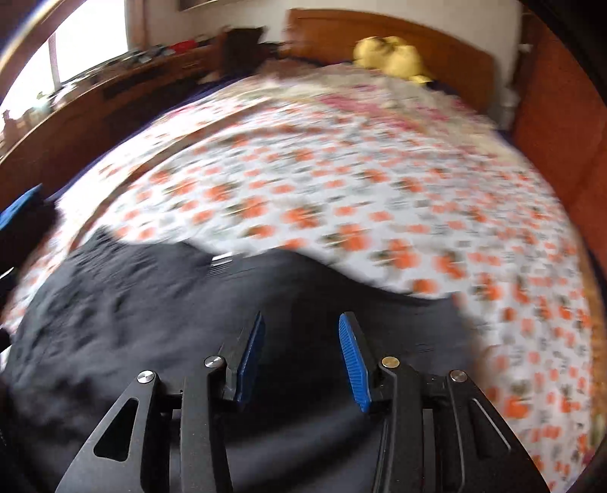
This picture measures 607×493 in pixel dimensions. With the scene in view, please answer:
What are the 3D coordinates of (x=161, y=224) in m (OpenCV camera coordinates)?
(-0.193, -0.047, 0.278)

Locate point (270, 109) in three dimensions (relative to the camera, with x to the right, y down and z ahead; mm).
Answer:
(-86, -414, 545)

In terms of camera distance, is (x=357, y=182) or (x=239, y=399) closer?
(x=239, y=399)

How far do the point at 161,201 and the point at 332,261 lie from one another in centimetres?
27.3

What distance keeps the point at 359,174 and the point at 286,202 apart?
5.62 inches

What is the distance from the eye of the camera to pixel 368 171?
369 mm

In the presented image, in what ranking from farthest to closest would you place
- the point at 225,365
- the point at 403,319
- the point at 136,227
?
the point at 136,227 > the point at 403,319 > the point at 225,365

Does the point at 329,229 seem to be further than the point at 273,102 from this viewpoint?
No

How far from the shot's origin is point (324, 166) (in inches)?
14.58

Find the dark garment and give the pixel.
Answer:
(152, 303)

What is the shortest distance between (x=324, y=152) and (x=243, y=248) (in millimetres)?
257

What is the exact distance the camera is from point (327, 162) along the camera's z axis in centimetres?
37.9

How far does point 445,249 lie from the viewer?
26.6 cm

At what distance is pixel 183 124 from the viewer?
48.5 cm

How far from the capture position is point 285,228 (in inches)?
11.01

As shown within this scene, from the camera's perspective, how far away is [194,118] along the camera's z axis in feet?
1.68

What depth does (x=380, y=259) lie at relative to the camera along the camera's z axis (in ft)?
0.83

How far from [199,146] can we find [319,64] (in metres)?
1.22
